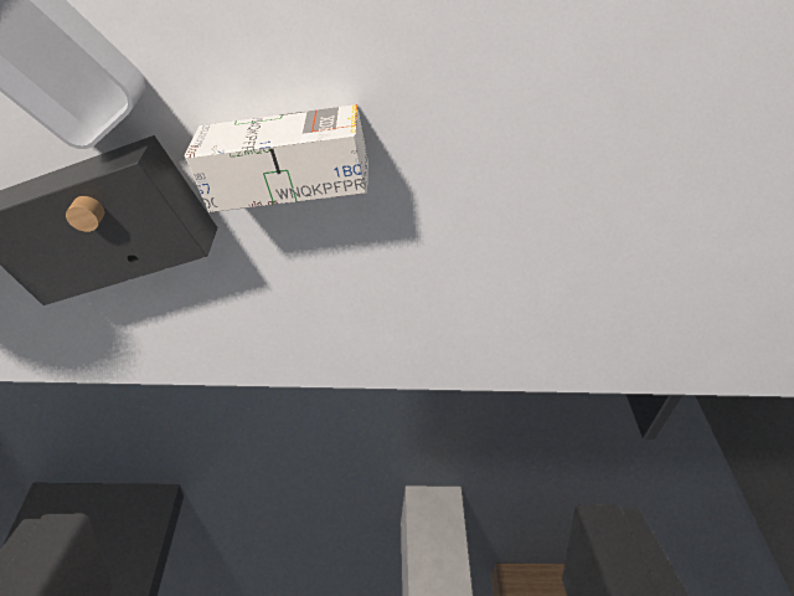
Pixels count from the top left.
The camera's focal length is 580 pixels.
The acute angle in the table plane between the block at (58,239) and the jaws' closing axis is 19 degrees.
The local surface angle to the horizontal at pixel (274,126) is 90 degrees.
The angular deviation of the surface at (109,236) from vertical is 90 degrees.
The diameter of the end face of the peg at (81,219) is 1.3 cm.
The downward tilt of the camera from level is 47 degrees.
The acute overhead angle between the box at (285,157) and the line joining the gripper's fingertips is 7 degrees.
